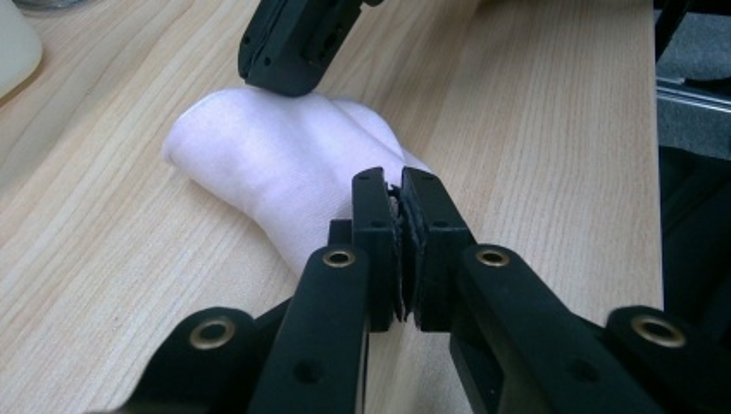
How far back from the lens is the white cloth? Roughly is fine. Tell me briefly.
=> The white cloth lies at roughly 112 millimeters from the camera.
